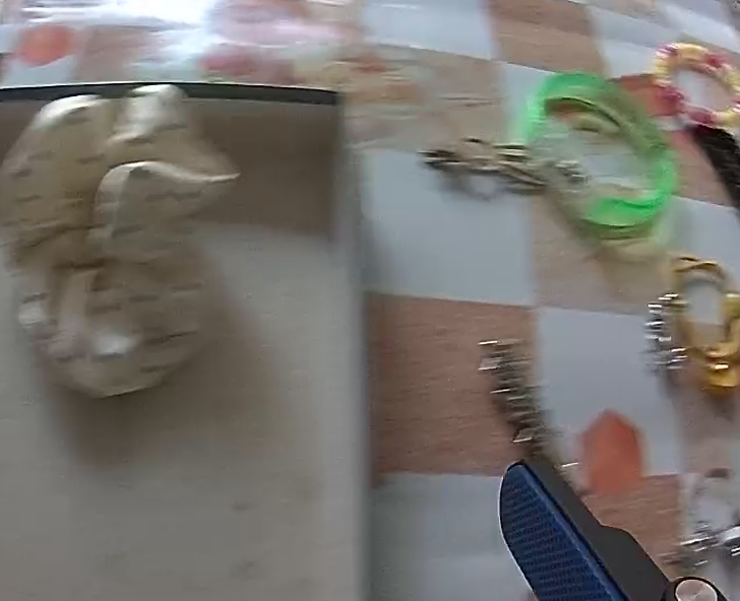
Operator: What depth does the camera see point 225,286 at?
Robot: Somewhere near 0.212 metres.
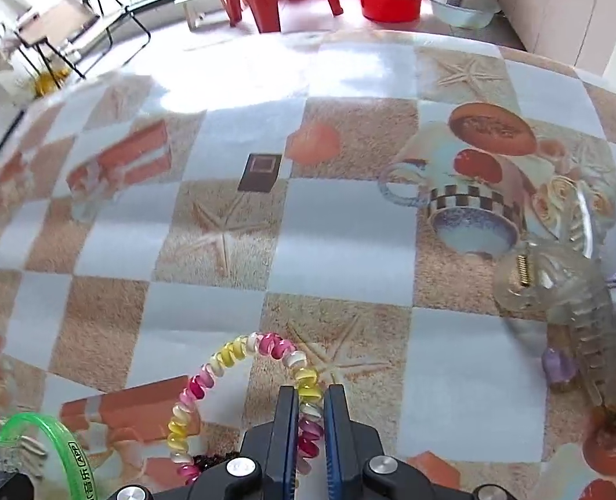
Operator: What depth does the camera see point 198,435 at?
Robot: Somewhere near 0.136 metres.
